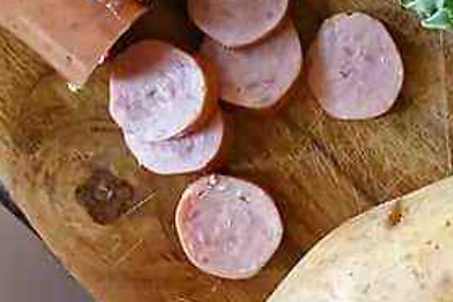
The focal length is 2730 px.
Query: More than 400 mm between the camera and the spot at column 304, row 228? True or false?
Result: true
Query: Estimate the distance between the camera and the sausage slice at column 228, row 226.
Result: around 754 mm
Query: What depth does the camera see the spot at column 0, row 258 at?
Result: around 765 mm
